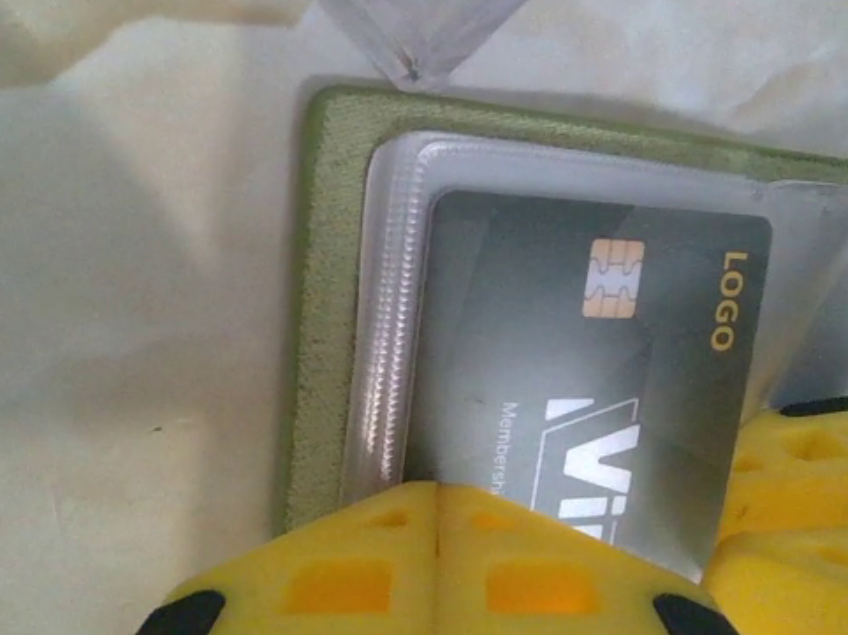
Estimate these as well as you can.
distance left right from fingers to the dark grey credit card (cm)?
=> 2.1 cm to the right
Up or down in my own frame, to aim at the dark grey credit card?
=> up
Please tell me the depth of the dark grey credit card as seen from the camera. (in cm)
=> 9.7 cm
